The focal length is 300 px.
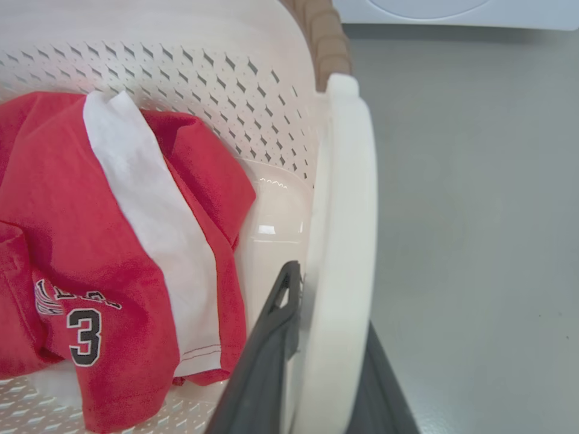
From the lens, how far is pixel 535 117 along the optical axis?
20.5 centimetres

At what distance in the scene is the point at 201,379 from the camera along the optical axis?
18.0 cm

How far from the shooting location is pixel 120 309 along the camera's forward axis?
16.6 cm

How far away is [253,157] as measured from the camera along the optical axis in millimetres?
194

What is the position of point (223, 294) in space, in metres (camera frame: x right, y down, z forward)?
(-0.040, 0.047, 0.178)

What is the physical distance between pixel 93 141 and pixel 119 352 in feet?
0.375

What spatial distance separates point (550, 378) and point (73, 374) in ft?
1.007

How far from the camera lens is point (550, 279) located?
196mm

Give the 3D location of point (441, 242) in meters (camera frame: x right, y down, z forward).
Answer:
(0.113, 0.019, 0.213)

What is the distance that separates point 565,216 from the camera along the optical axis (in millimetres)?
201

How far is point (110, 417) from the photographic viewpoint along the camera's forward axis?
160 mm

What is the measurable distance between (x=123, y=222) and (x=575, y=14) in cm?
29.0

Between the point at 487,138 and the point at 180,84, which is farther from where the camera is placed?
the point at 487,138

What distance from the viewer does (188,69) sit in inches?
6.06

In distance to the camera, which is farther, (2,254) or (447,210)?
(447,210)

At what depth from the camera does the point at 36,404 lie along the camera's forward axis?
0.164 m

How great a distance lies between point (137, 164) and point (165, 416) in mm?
146

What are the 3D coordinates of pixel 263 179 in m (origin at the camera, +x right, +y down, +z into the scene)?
(-0.018, -0.025, 0.201)

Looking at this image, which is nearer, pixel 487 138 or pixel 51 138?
pixel 51 138

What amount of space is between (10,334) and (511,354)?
309 mm

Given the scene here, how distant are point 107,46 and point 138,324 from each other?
15.2 cm
